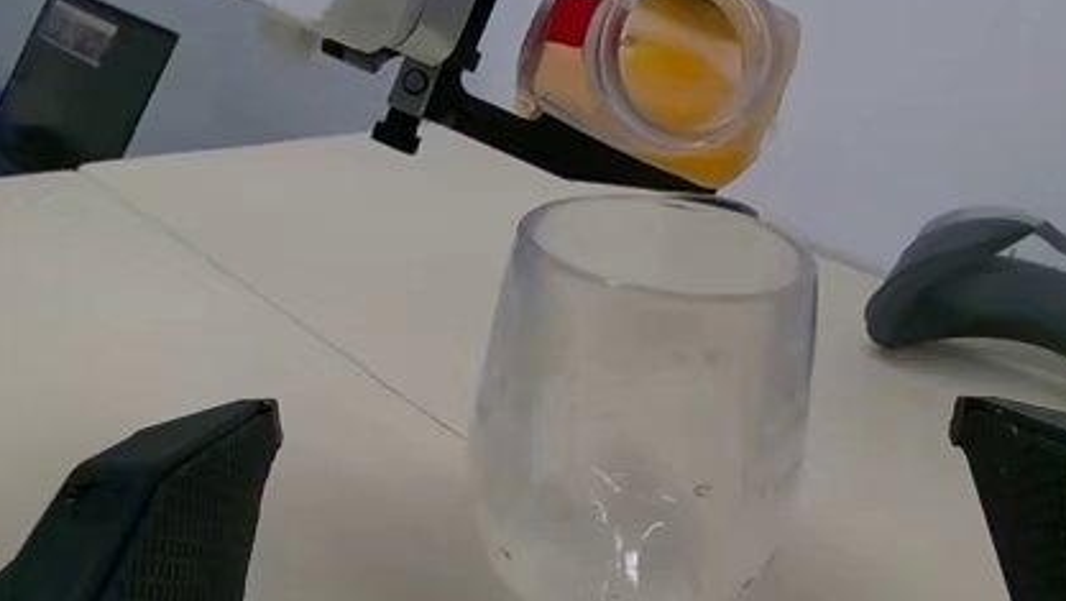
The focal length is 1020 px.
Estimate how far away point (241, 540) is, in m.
0.092
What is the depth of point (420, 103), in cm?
22.8
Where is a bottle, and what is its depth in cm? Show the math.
Location: (658, 52)
Endpoints: (543, 8), (778, 102)
Span in pixels = √((778 - 543)² + (102 - 8)²) = 253 px
Actual span ≈ 4.8 cm
Depth = focal length × actual span / span in pixels = 1020 × 4.8 / 253 = 19.4 cm
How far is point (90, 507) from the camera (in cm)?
7.2
